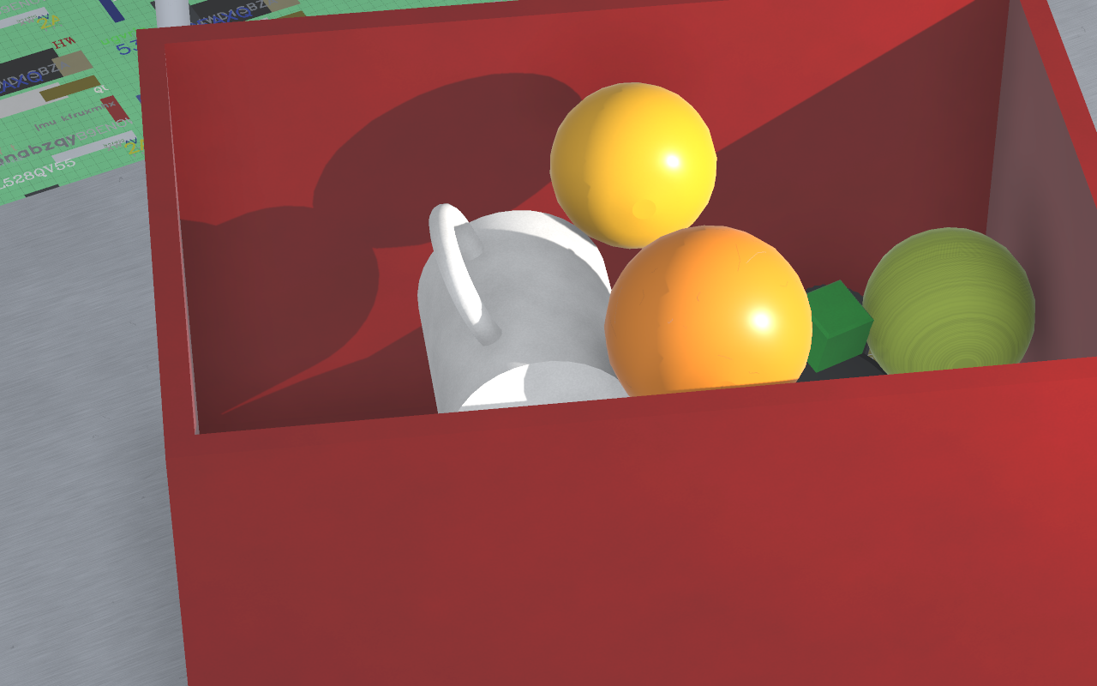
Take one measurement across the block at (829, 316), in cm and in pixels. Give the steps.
Physical size: about 3.2 cm
Edge pixels: (818, 289), (847, 358)
Size in pixels = sqrt((847 - 818)^2 + (358 - 289)^2) = 75 px
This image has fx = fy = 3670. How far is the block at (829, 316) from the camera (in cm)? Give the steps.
Depth = focal length * physical size / size in pixels = 3670 * 3.2 / 75 = 156.6 cm
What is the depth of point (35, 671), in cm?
155.6
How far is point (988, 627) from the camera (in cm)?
145.0
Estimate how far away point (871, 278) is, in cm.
155.2
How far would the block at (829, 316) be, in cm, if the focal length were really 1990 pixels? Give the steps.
Depth = focal length * physical size / size in pixels = 1990 * 3.2 / 75 = 84.9 cm
